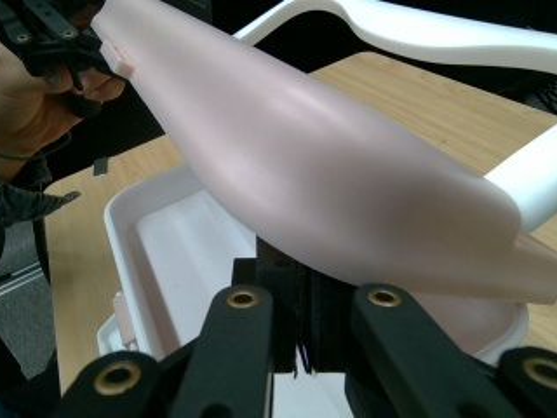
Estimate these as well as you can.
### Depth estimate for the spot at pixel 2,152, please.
around 27.6 centimeters

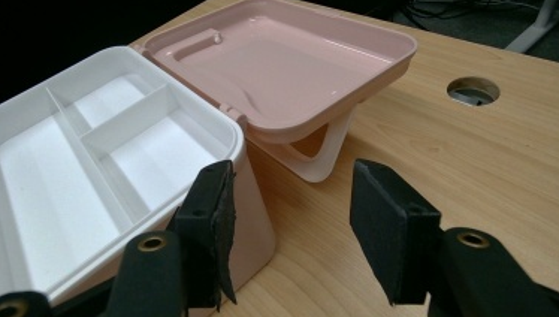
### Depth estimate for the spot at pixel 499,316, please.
around 4.9 centimeters

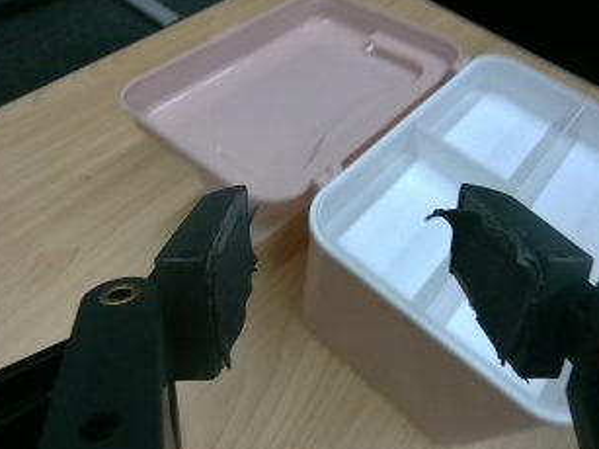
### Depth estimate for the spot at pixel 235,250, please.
around 8.9 centimeters

